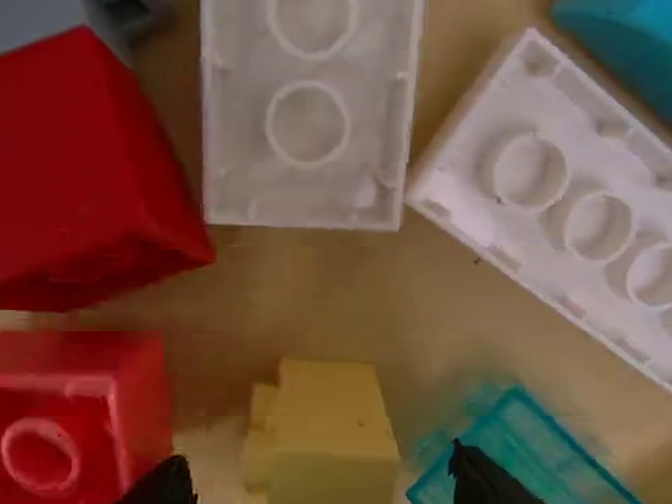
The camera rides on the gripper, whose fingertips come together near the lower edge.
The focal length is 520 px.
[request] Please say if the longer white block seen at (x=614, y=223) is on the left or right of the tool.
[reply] right
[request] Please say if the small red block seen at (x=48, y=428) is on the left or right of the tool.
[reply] left
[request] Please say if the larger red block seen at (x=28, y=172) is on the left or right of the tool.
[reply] left
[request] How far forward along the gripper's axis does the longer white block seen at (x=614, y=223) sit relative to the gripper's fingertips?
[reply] 0.012 m
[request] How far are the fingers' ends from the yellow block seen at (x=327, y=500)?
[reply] 0.020 m
